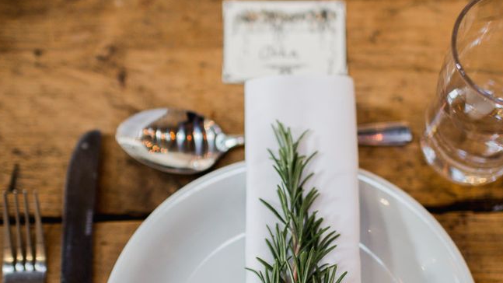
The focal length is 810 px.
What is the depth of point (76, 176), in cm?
58.4
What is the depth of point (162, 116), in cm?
59.4
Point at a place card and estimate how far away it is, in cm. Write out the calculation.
Location: (283, 38)
Endpoints: (224, 41), (345, 35)
Apparent span = sqrt((345 - 224)^2 + (41 - 35)^2) = 121 px
Physical span: about 9.5 cm
Distance from the camera = focal length * physical span / apparent span = 810 * 9.5 / 121 = 63.6 cm
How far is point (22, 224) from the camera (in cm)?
58.8
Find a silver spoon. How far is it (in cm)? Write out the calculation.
Location: (210, 141)
Endpoints: (117, 141), (410, 136)
Apparent span = sqrt((410 - 117)^2 + (141 - 136)^2) = 293 px
Physical span: about 21.3 cm
Distance from the camera = focal length * physical span / apparent span = 810 * 21.3 / 293 = 58.9 cm
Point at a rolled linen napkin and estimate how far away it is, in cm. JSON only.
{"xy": [336, 213], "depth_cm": 52.4}
